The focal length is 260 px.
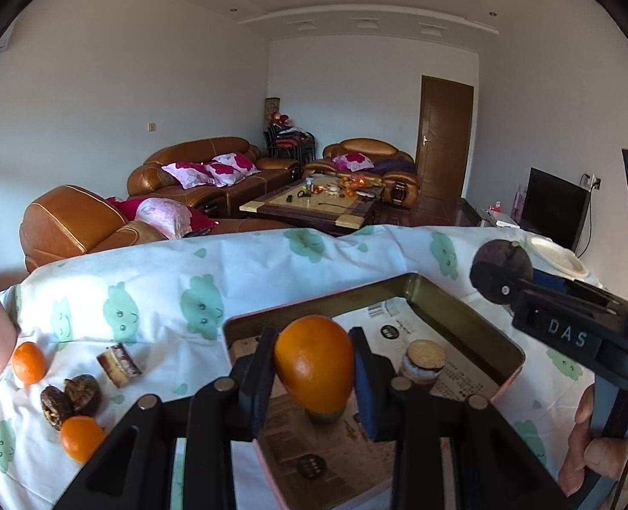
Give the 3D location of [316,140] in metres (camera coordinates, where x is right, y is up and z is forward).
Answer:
(0.052, 1.947, 4.139)

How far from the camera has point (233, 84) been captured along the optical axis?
3.094 metres

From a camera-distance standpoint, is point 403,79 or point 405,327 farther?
point 403,79

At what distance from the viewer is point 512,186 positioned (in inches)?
87.21

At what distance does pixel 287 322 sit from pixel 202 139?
3.101 m

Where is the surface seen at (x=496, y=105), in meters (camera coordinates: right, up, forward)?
(2.491, 2.106, 2.471)

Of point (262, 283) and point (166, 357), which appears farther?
point (262, 283)

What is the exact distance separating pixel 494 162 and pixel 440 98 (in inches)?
58.58

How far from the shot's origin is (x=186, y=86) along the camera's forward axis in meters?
2.330

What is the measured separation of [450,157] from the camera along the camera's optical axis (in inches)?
145.06

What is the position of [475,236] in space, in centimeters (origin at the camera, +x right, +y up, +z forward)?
(23.3, 3.0, 32.4)

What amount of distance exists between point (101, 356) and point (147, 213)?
45.25 inches

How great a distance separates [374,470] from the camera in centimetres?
11.9

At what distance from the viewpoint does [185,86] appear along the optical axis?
2319mm

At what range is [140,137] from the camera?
1989mm

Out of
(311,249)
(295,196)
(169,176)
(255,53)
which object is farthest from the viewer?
(255,53)

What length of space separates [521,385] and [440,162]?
14.473ft

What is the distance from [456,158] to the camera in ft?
12.023

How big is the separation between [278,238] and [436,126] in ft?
14.402

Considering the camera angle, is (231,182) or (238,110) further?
(238,110)

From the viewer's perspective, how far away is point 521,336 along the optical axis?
22.1cm

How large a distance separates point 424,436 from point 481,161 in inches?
167.67

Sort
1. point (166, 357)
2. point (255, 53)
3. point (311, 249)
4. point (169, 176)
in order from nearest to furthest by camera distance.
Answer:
point (166, 357) → point (311, 249) → point (169, 176) → point (255, 53)
